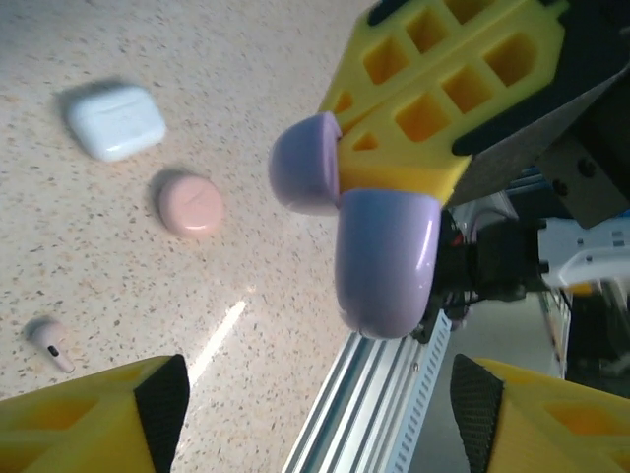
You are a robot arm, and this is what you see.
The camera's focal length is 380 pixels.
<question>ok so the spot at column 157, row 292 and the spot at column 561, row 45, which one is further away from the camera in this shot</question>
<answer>The spot at column 157, row 292.</answer>
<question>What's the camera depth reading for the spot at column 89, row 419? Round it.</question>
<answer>6 cm.</answer>
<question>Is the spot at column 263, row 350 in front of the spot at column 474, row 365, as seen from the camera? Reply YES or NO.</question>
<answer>NO.</answer>
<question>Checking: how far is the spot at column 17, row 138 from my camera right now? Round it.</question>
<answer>23 cm.</answer>
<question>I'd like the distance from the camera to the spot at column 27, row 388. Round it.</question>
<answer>22 cm.</answer>
